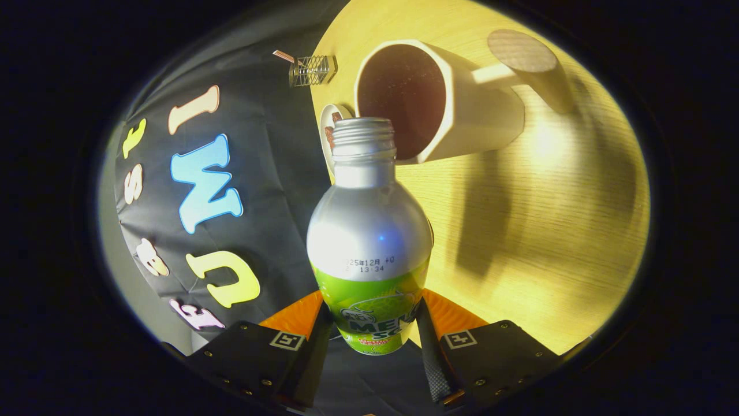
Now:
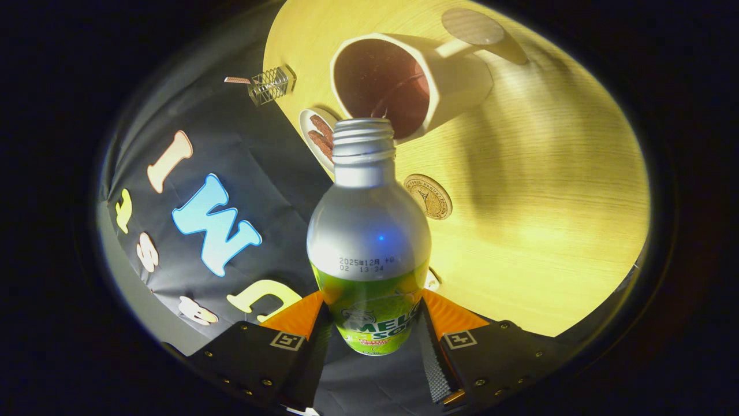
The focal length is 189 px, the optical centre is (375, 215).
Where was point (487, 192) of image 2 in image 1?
[473, 243]
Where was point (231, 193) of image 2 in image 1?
[232, 159]
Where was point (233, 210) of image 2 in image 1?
[228, 175]
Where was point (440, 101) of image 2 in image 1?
[452, 129]
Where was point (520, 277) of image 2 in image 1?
hidden
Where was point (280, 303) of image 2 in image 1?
[236, 279]
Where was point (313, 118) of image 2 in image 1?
[334, 114]
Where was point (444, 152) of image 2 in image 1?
[444, 190]
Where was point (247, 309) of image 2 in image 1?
[200, 275]
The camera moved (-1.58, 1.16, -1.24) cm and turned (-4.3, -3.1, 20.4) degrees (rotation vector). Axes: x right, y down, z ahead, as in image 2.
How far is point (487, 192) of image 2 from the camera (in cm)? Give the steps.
Match in image 1: (473, 243)
Lens distortion: too large to triangulate
Estimated depth ≈ 22.4 cm
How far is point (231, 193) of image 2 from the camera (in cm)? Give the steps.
Match in image 1: (232, 159)
Lens distortion: too large to triangulate
Estimated depth ≈ 54.1 cm
